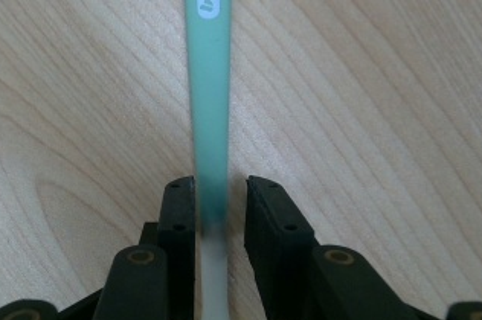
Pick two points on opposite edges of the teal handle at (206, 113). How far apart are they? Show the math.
Physical size ≈ 1.2 cm
Edges: (191, 113), (228, 113)
Size in the image = 228 - 191 = 37 px
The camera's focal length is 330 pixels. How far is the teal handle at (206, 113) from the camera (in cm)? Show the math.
Depth = focal length * physical size / size in the image = 330 * 1.2 / 37 = 10.7 cm
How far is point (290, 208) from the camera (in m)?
0.08
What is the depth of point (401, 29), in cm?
11.2
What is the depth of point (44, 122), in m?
0.11
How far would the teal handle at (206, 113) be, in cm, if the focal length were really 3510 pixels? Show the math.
Depth = focal length * physical size / size in the image = 3510 * 1.2 / 37 = 113.8 cm
